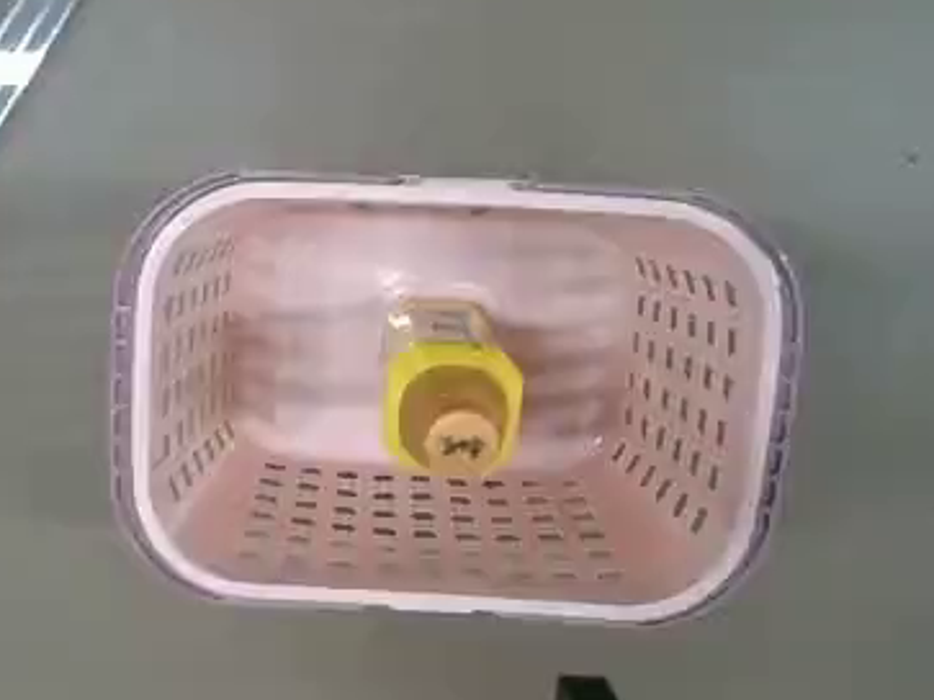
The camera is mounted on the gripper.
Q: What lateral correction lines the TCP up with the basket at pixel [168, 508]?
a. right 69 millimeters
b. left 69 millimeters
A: b
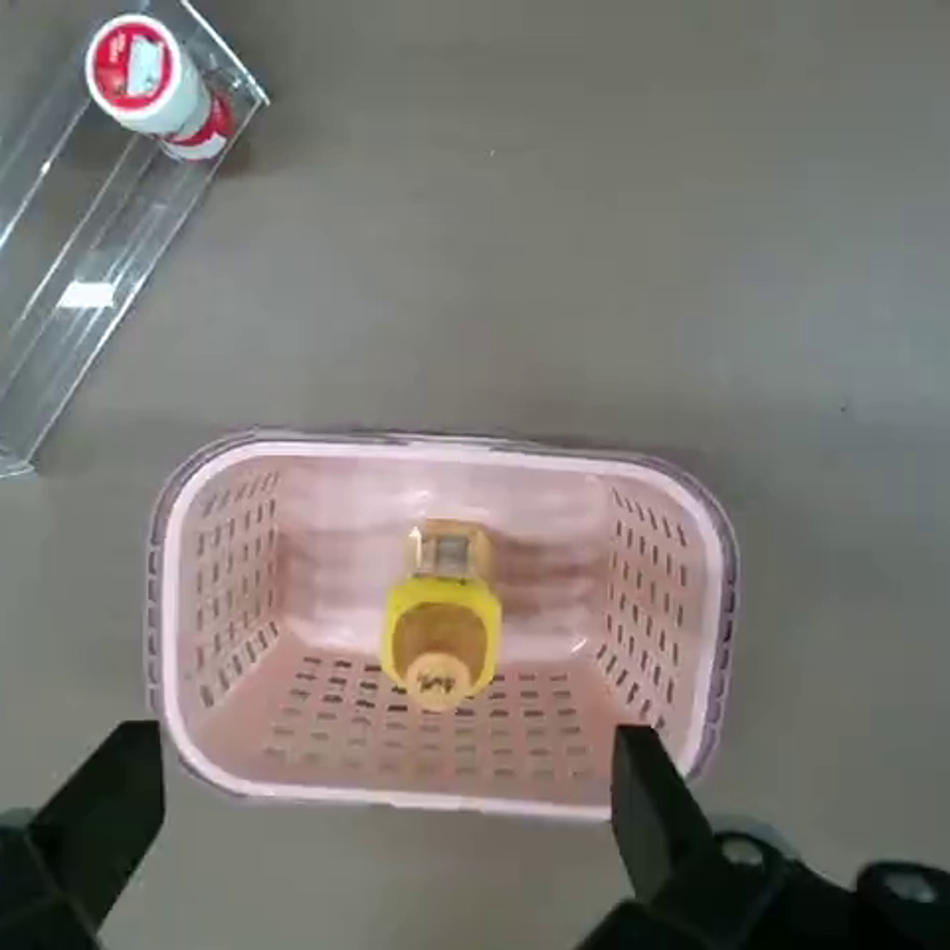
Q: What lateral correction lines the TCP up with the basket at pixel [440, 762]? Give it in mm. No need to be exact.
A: Right 8 millimeters
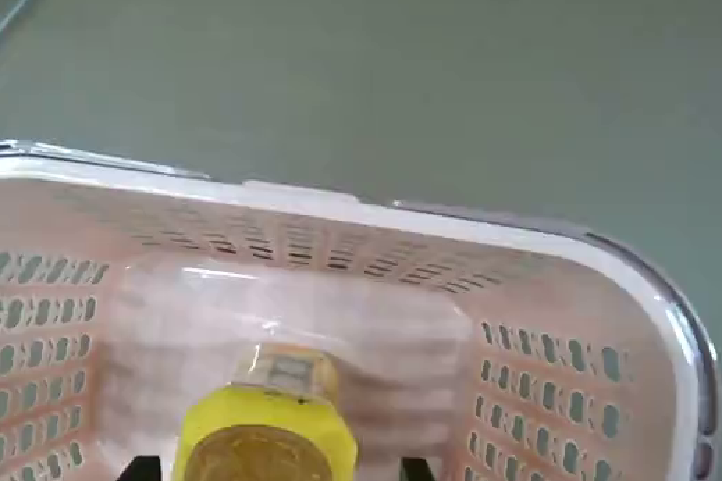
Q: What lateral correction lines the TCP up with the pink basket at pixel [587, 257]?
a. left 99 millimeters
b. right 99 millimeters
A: b
